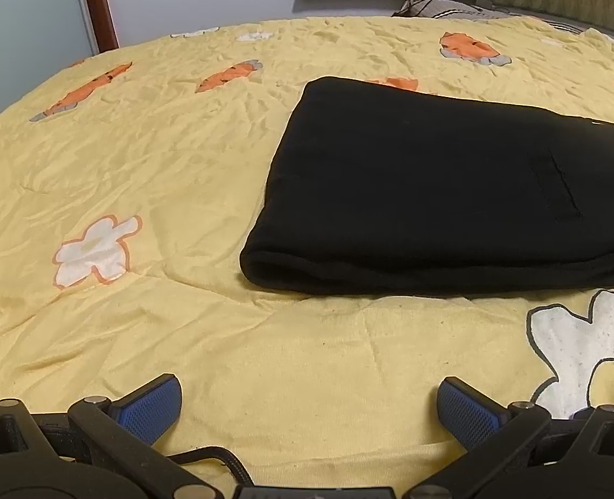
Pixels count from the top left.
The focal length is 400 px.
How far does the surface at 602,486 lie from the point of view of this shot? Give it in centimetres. 4.8 cm
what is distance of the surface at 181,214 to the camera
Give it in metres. 0.234 m
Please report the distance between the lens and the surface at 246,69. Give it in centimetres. 44.6 cm
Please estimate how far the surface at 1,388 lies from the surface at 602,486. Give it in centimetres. 22.7 cm
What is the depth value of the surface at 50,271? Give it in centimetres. 20.6 cm
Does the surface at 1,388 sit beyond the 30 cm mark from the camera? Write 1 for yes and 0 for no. 0
